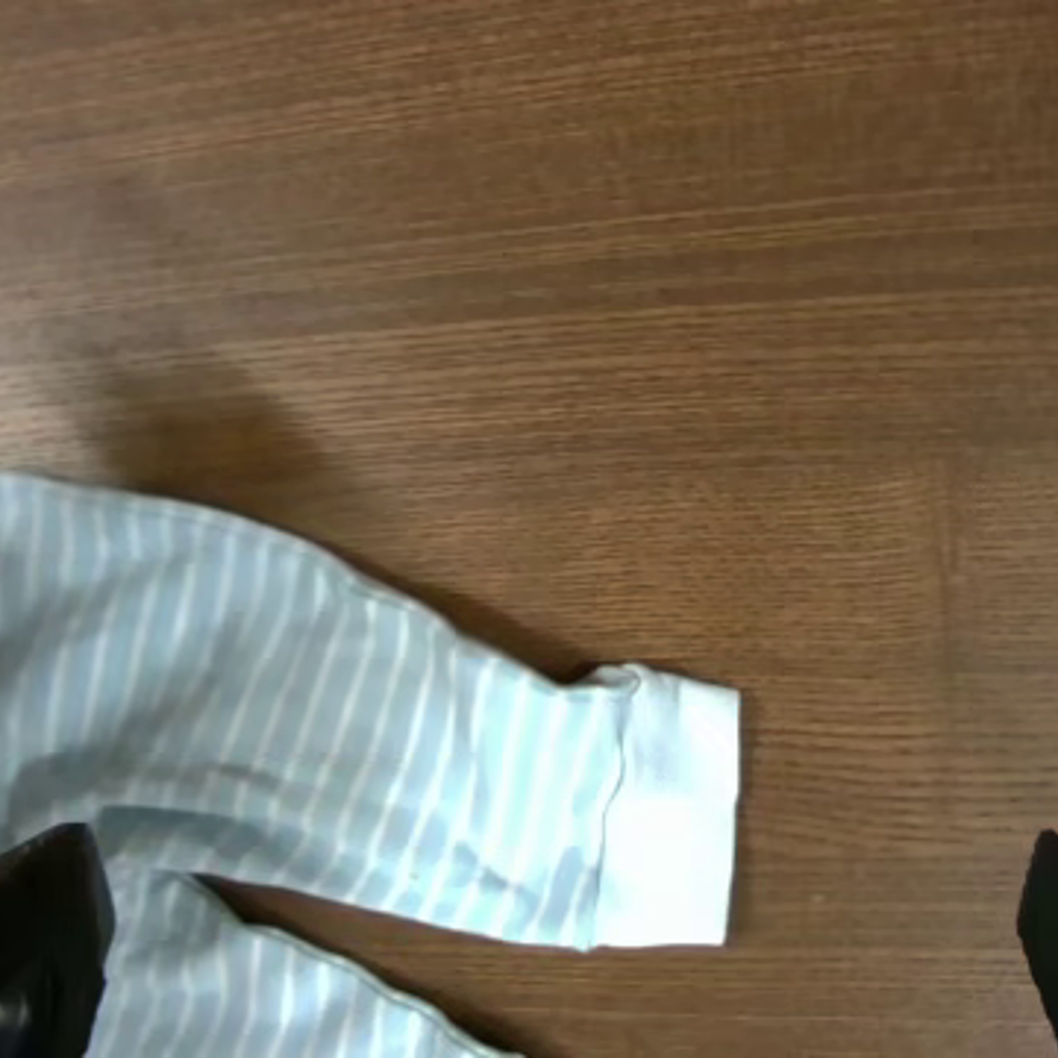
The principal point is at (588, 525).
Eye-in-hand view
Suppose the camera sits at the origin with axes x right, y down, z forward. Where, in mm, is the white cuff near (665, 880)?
(21, 93, 251)
